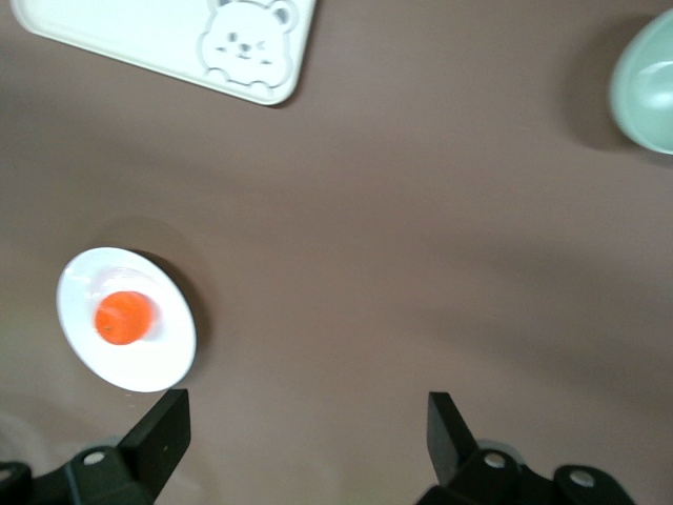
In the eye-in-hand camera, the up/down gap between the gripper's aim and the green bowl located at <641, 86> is 190 mm up.
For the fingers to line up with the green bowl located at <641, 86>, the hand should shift 295 mm right.
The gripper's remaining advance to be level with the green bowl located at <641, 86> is 232 mm.
